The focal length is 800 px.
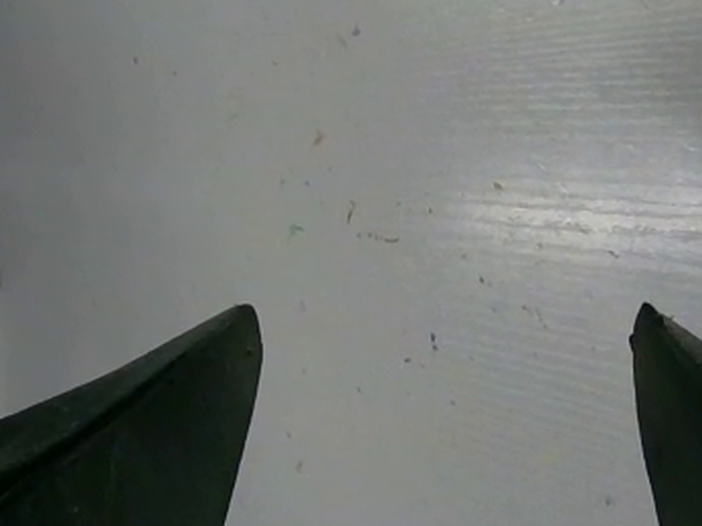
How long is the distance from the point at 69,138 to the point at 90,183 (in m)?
0.023

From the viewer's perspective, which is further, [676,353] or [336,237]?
[336,237]

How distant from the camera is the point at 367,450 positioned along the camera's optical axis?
311 millimetres

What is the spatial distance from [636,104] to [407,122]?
0.251 ft

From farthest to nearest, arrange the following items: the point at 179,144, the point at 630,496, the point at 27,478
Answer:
the point at 179,144 > the point at 630,496 > the point at 27,478

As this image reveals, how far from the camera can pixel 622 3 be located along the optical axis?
0.611 feet

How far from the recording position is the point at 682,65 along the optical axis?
18.0 centimetres

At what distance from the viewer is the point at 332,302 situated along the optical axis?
0.297 metres

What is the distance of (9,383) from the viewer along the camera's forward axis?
0.540m

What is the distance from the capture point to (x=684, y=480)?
0.107 meters

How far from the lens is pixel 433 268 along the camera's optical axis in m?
0.258

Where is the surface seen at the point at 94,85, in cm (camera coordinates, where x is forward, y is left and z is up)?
(36.4, 11.1, 7.8)

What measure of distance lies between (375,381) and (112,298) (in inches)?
6.80

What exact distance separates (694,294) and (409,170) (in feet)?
0.318

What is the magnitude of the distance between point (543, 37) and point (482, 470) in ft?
0.482

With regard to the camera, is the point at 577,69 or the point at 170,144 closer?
the point at 577,69

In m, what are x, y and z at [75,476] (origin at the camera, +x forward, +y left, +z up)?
(0.087, 0.028, -0.022)

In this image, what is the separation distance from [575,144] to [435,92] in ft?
0.158

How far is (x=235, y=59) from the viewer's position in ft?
0.961

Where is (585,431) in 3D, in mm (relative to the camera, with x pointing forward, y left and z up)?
(235, -71, -51)

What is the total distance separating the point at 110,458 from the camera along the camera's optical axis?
94 mm

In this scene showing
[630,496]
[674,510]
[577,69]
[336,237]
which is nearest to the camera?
[674,510]
